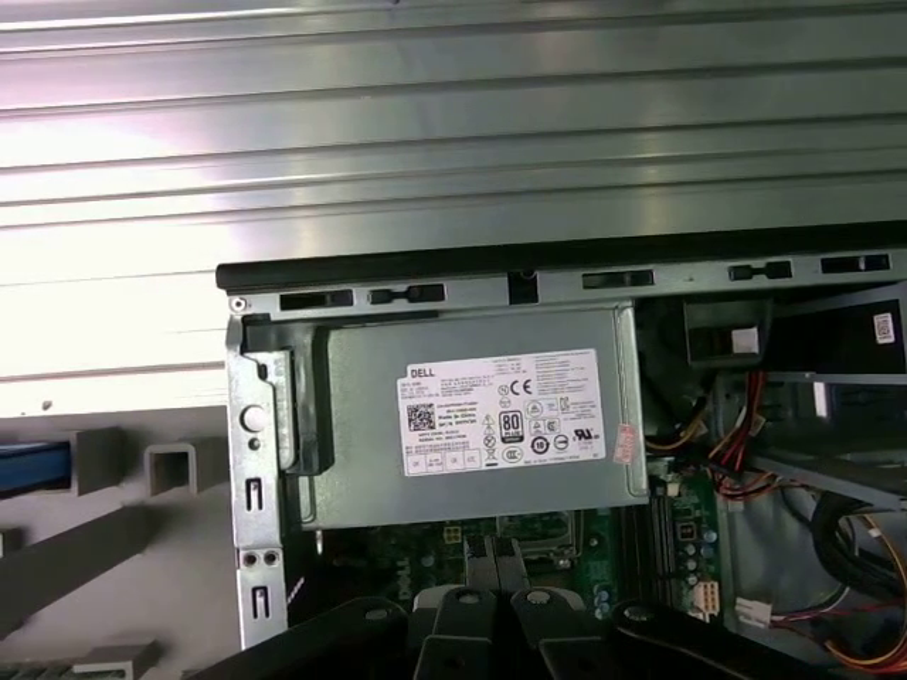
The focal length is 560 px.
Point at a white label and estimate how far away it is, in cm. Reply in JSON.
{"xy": [527, 410], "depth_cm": 21.5}
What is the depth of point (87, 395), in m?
0.370
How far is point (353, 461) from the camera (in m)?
0.213
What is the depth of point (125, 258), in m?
0.374
